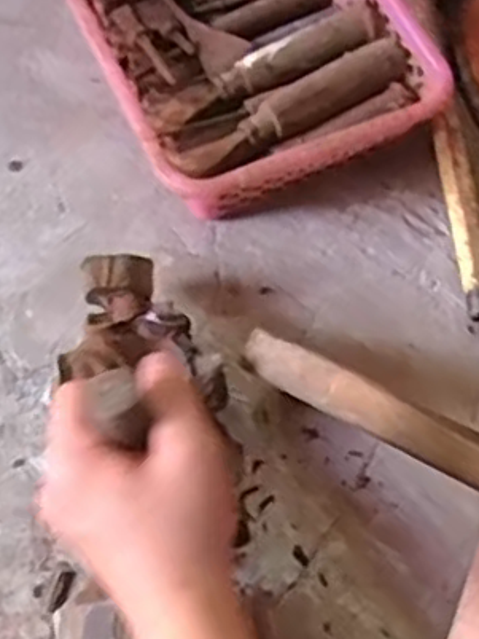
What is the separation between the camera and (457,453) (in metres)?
0.46

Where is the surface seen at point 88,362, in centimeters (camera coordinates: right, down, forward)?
(-9.4, 2.7, 55.7)

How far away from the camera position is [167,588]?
354 millimetres

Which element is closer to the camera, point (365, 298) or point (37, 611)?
point (37, 611)

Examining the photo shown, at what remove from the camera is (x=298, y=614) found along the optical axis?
1.876 ft

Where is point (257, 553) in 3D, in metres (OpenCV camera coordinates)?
(0.012, 0.156, 0.587)

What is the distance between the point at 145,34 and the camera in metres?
0.70

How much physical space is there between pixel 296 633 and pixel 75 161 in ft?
1.28

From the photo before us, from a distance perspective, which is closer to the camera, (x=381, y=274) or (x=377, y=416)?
(x=377, y=416)

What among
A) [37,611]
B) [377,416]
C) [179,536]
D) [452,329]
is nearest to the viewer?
[179,536]

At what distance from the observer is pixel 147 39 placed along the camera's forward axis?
698 mm

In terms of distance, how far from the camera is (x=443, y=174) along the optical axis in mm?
673

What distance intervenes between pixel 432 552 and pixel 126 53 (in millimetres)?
443

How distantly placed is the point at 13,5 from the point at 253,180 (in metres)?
0.30

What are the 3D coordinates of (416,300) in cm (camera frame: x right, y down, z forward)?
(13.3, -1.4, 65.7)

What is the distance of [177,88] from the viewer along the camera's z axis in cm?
68.1

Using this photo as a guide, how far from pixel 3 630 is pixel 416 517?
28.2 cm

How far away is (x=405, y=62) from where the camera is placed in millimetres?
661

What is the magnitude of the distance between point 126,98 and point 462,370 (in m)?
0.31

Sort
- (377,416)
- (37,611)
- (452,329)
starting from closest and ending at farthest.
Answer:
(377,416) < (37,611) < (452,329)

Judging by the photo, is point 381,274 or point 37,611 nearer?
point 37,611

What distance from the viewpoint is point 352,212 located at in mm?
687

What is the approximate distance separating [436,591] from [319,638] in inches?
3.26
